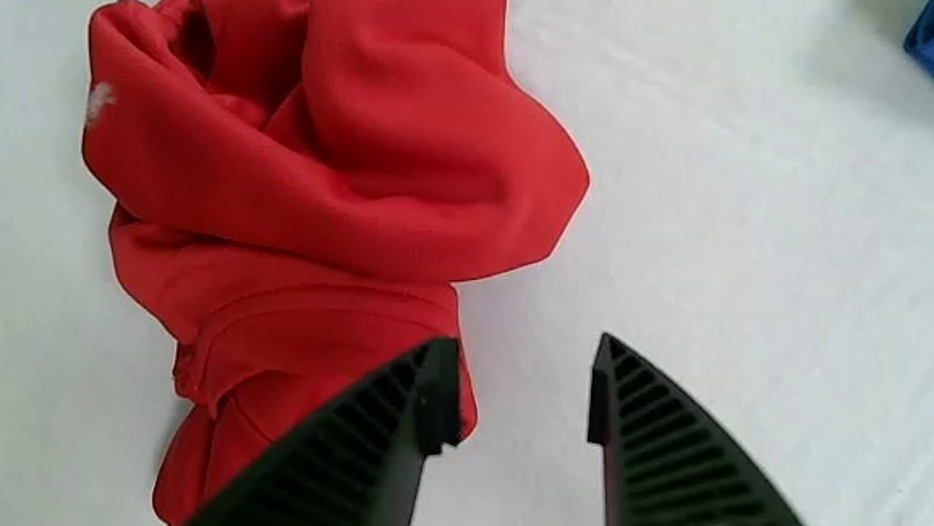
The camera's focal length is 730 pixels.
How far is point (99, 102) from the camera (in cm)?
20.4
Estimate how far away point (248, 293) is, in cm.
21.9
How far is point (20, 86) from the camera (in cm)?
27.8
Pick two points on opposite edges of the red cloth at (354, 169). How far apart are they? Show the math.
Physical span ≈ 14.4 cm
Endpoints: (118, 276), (524, 94)
Apparent span = √((524 − 118)² + (276 − 94)²) = 445 px
